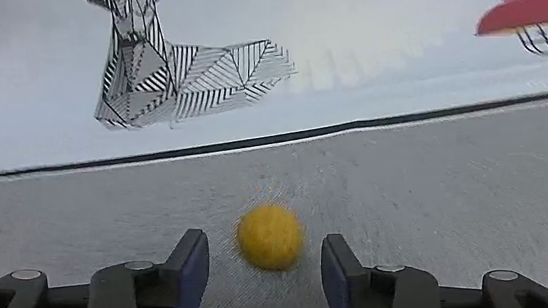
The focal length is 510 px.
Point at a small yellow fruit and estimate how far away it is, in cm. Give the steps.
Pixel: (270, 236)
Endpoints: (234, 236), (304, 236)
Size in pixels = 304 − 234 = 70 px
Real size ≈ 2.9 cm
Distance from the camera = focal length × real size / size in pixels = 510 × 2.9 / 70 = 21.1 cm
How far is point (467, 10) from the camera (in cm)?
28.5
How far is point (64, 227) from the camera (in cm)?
24.8
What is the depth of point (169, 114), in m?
0.29
